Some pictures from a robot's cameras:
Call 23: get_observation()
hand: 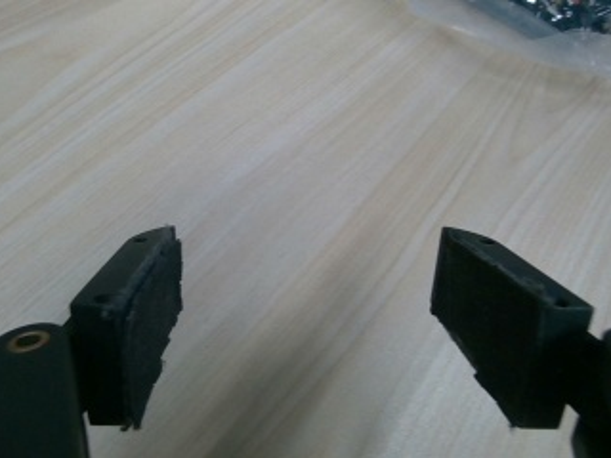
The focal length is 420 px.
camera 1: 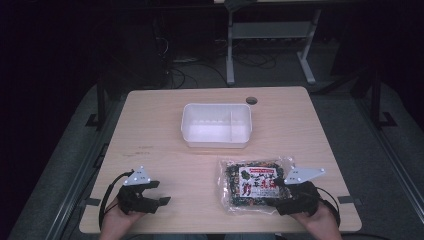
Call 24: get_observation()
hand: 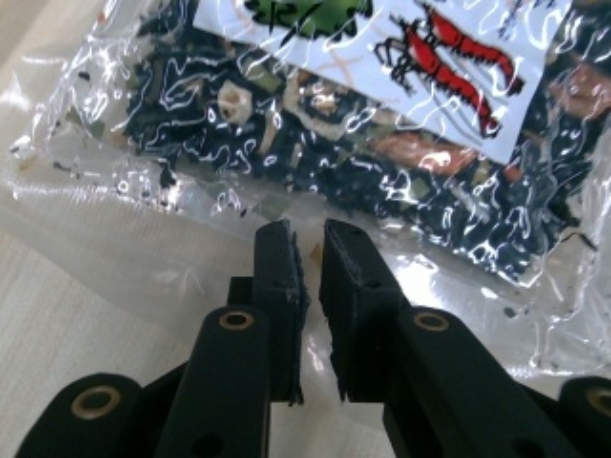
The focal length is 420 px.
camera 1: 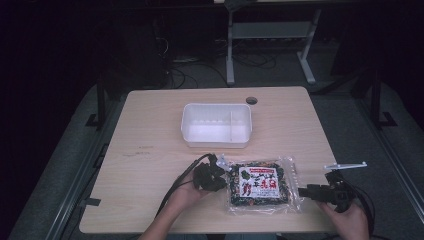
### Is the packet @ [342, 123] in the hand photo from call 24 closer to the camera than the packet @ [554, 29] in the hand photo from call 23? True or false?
true

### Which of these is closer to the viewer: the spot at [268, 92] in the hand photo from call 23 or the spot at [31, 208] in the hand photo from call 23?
the spot at [31, 208] in the hand photo from call 23

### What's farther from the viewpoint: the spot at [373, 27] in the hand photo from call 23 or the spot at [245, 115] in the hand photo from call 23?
the spot at [373, 27] in the hand photo from call 23

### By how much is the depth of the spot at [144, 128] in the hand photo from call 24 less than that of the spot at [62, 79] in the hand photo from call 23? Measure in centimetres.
4.8 centimetres

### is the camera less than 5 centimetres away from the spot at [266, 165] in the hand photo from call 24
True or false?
false

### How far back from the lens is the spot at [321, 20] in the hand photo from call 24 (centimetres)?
12.0 centimetres

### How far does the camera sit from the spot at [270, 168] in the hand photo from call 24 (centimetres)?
11.6 centimetres

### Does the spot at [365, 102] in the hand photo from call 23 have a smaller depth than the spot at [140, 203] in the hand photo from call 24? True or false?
false

